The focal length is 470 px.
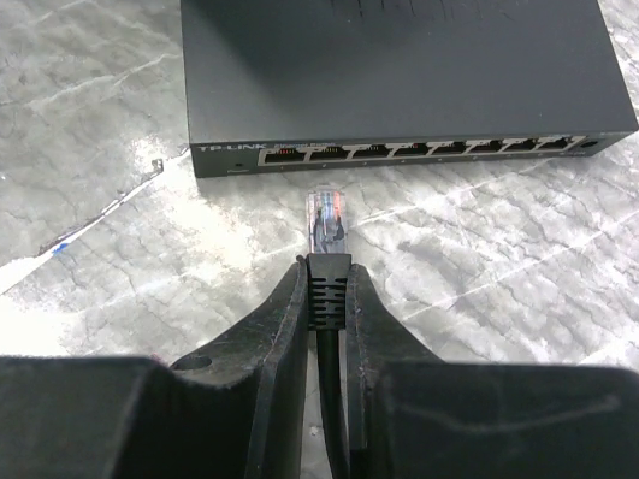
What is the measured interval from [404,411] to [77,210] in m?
0.142

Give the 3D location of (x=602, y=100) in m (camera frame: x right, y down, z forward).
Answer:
(0.104, -0.051, 0.165)

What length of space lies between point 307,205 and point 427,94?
54 millimetres

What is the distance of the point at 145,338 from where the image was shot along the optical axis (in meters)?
0.143

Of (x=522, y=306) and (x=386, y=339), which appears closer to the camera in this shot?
(x=386, y=339)

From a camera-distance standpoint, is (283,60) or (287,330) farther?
(283,60)

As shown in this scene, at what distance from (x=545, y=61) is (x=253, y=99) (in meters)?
0.107

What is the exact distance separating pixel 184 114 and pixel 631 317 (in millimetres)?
180

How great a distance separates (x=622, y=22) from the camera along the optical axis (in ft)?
0.697

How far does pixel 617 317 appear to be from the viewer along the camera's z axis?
174 mm

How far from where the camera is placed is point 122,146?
15.5 centimetres

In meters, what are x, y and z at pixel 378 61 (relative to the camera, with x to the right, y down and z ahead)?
(0.019, -0.058, 0.151)

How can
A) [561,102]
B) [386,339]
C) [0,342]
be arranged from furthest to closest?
[561,102] → [0,342] → [386,339]

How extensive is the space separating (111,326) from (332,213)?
73mm

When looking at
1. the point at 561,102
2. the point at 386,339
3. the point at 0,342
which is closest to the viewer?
the point at 386,339

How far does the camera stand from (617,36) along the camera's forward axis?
0.210 metres

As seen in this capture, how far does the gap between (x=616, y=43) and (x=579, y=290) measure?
123 millimetres

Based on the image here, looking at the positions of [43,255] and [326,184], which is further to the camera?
[326,184]

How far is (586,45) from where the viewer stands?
0.171 m

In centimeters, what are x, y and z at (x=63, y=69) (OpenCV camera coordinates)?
(-8.5, -5.6, 15.8)

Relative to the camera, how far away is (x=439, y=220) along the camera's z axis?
17.0 cm

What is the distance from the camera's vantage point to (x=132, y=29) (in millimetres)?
166

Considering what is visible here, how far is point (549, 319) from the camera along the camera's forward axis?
0.552ft
